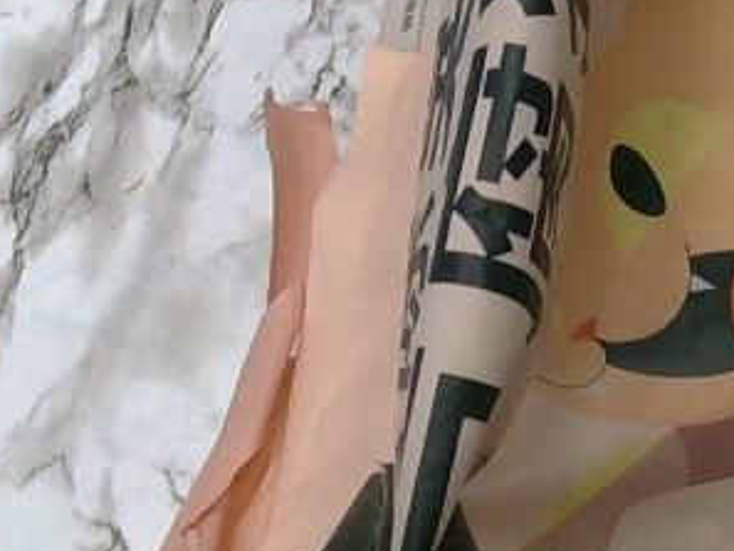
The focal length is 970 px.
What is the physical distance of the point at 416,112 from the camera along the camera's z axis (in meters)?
0.184

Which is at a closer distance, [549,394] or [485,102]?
[485,102]

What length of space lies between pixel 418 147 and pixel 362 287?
0.092 ft

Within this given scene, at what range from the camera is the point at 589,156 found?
15.3cm

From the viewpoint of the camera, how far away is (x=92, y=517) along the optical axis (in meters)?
0.291

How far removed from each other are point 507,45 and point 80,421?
232 mm

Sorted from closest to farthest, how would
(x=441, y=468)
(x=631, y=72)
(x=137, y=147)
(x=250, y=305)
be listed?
(x=441, y=468) → (x=631, y=72) → (x=250, y=305) → (x=137, y=147)

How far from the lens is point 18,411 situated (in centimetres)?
30.5

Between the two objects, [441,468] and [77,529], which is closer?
[441,468]

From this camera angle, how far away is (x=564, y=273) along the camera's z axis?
0.155 meters

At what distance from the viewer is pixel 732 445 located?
0.506 feet

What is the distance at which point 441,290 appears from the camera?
98 mm

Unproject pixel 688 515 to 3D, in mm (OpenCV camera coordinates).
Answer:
(55, 41, 158)

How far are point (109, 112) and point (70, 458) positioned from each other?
4.22 inches

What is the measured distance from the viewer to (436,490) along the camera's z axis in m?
0.094

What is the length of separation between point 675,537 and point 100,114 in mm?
227

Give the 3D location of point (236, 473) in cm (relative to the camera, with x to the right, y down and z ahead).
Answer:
(-2.4, 3.6, 17.6)

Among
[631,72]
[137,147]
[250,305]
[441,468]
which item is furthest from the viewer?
[137,147]

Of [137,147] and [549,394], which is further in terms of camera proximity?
[137,147]

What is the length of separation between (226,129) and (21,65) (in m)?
0.077

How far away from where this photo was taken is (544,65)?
101 mm

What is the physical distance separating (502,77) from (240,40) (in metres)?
0.217

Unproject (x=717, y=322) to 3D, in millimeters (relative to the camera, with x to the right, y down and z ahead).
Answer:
(57, 8, 153)
